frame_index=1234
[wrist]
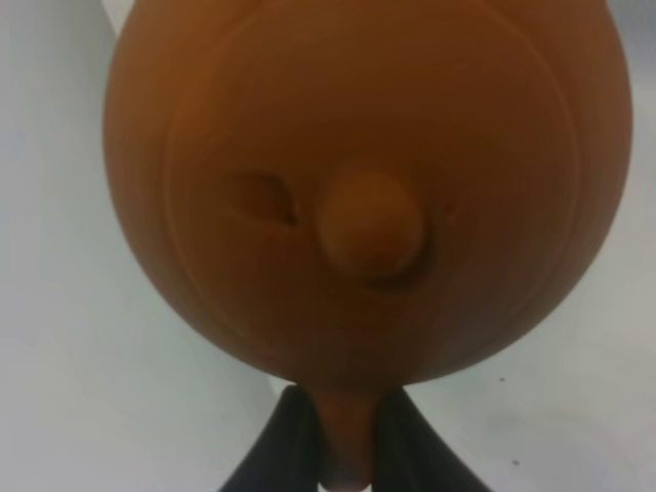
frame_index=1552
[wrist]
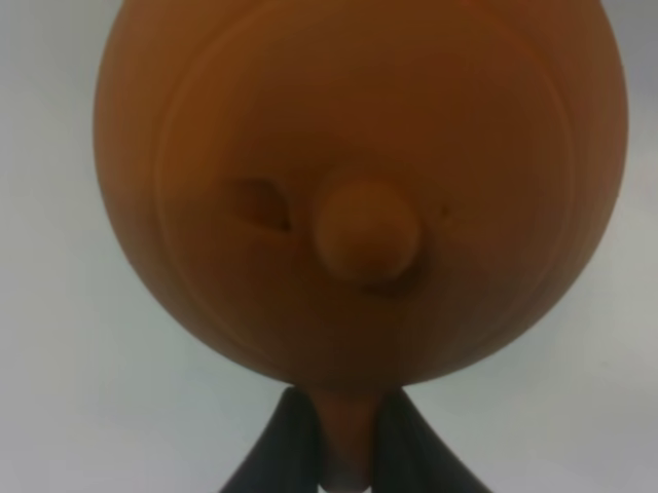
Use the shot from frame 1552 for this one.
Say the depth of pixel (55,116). ~18.0 cm.
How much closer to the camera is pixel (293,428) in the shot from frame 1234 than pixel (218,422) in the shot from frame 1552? 13.8 cm.
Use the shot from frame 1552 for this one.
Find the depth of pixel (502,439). ~23.8 cm.
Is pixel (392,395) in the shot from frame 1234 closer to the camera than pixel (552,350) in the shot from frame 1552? Yes.
